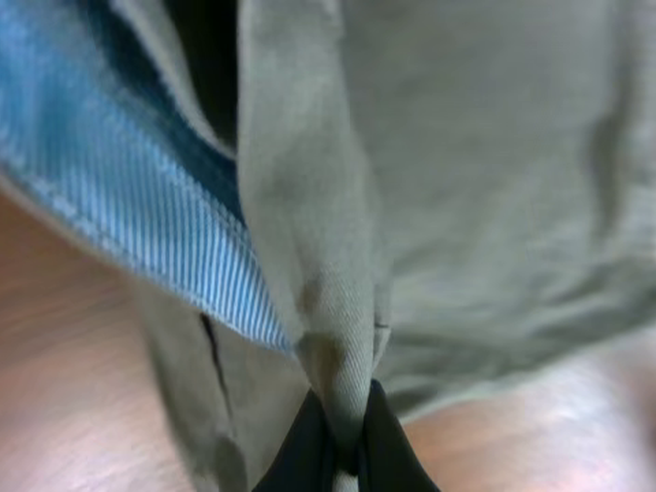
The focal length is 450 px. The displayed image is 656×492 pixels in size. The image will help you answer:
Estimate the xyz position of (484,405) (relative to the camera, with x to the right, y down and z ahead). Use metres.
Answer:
(0.117, 0.118, 0.323)

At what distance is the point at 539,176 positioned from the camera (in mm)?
294

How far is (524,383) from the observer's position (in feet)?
1.054

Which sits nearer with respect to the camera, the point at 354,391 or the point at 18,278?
the point at 354,391

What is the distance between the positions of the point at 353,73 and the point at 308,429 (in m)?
0.236

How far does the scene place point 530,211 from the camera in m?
0.298

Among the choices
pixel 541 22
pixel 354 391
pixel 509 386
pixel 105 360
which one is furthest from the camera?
pixel 509 386

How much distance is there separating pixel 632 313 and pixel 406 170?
20.3 cm

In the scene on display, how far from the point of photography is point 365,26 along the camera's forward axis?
10.21 inches

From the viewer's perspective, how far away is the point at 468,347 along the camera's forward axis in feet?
1.036

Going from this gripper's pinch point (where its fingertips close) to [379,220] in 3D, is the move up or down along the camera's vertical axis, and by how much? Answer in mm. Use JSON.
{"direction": "up", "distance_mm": 50}

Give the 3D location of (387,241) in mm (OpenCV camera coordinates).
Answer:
(39, -3, 289)

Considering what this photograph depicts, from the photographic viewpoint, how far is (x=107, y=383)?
300 millimetres

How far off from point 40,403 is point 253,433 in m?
0.143

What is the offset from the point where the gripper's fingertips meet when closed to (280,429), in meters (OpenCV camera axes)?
(-0.035, 0.086, 0.197)

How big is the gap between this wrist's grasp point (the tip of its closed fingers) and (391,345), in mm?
221

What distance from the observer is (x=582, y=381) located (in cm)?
32.3

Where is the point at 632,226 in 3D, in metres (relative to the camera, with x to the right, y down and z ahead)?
(0.216, -0.014, 0.302)

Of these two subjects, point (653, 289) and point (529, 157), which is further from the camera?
point (653, 289)

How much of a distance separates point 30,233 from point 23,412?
4.84 inches

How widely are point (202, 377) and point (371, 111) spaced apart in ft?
0.665

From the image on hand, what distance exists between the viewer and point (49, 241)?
27.8 cm

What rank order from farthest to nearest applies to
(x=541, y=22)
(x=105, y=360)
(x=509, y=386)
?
(x=509, y=386)
(x=105, y=360)
(x=541, y=22)

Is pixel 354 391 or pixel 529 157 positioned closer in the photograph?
pixel 354 391

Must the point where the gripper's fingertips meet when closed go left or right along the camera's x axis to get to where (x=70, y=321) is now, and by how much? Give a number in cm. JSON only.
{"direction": "left", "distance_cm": 16.8}

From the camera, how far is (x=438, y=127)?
0.281 m

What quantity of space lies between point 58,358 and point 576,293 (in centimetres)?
35.8
